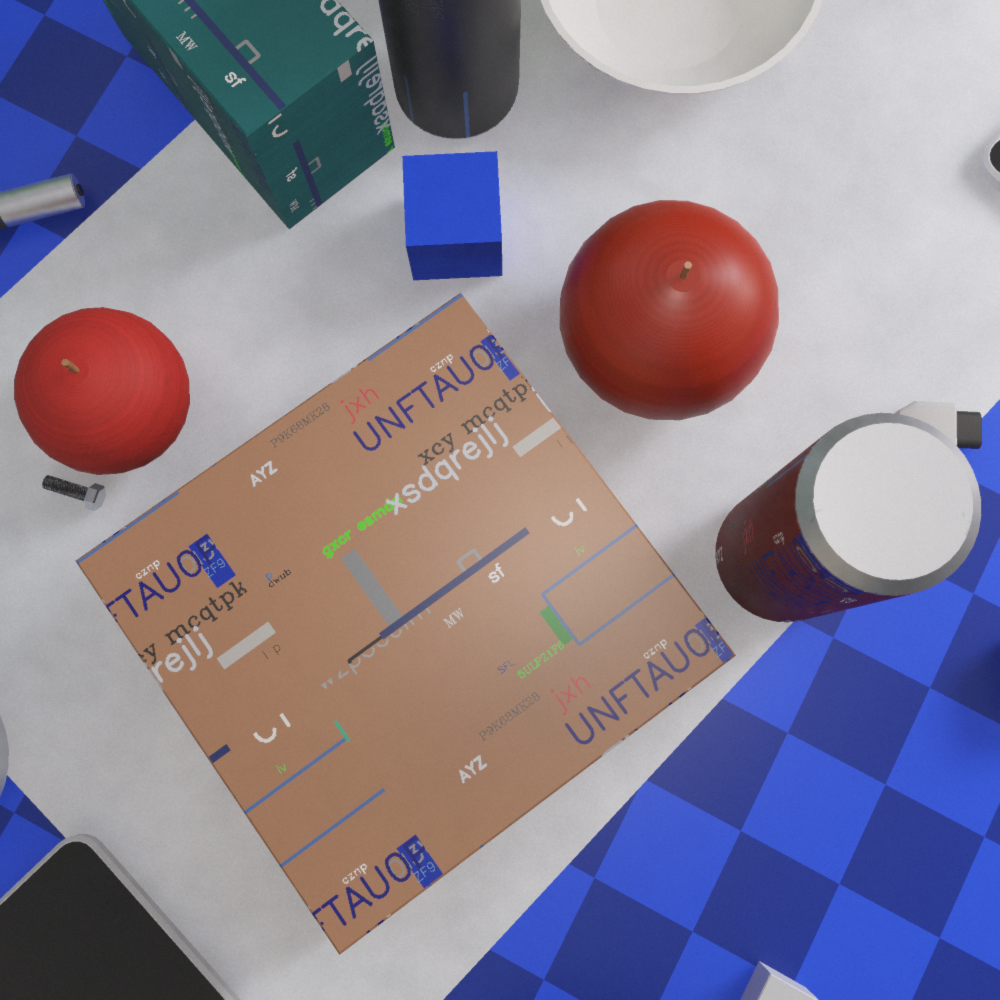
From the viewpoint of this photo, the bolt @ (x=77, y=491) is 45.2 cm away.
As for point (x=447, y=667) and the can @ (x=852, y=521), the farther away is point (x=447, y=667).
Of the box @ (x=402, y=618) and point (x=280, y=298), the lower depth value goes to the box @ (x=402, y=618).
Point (x=419, y=480) sits 40.1 cm from the camera.
In this image, the depth of the block @ (x=452, y=215) is roughly 43.9 cm.
Of point (x=203, y=460) and point (x=351, y=836), the one with the larger depth is point (x=203, y=460).
The direct distance between point (x=263, y=506) and the bolt @ (x=77, y=491) works out to 10.0 cm.
